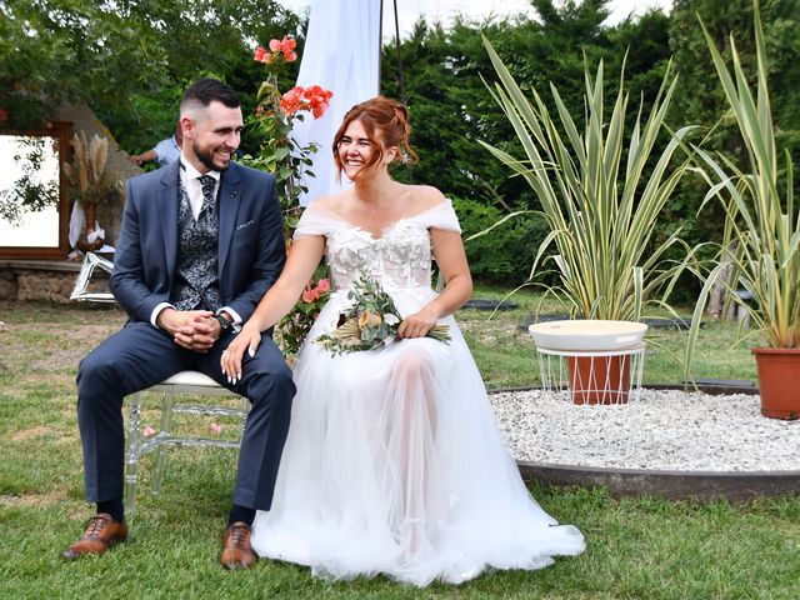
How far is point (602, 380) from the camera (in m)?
4.547
